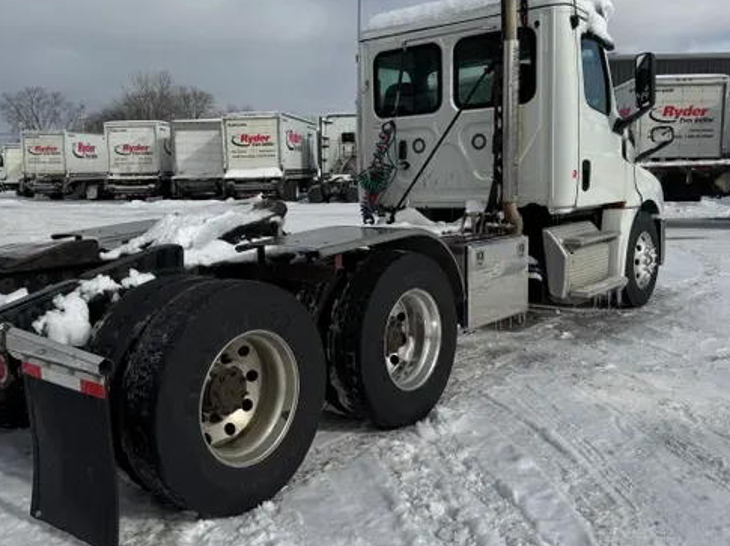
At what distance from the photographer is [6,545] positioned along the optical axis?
9.30 feet

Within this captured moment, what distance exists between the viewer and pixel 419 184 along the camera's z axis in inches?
261

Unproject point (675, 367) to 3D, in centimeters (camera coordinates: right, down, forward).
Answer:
(231, 71, 546)

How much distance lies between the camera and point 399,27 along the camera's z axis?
21.2ft

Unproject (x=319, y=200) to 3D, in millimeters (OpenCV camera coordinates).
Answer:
(-1793, -2859, 27962)

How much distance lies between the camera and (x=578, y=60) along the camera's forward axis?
6.00m

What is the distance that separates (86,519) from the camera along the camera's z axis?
271 centimetres

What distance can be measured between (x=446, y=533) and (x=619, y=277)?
4.74 meters

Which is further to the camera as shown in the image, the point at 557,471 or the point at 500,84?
the point at 500,84

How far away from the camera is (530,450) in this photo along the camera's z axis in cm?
386

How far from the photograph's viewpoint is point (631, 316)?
7.30m

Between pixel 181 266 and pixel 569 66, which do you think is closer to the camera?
pixel 181 266

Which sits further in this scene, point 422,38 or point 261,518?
point 422,38

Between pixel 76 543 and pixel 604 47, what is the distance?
19.8 ft

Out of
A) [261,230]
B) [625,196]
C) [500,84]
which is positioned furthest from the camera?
[625,196]

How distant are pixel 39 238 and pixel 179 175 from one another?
16.7 metres

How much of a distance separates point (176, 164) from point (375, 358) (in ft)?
99.4

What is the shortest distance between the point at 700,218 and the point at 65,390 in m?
19.7

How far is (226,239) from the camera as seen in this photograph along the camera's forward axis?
13.4 feet

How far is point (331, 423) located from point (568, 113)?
3.31m

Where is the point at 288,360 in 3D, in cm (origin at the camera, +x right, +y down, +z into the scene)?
(-36, 40, 329)

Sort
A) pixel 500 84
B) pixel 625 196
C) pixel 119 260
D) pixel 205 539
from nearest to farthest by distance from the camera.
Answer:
pixel 205 539 → pixel 119 260 → pixel 500 84 → pixel 625 196

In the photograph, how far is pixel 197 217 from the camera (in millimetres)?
4413
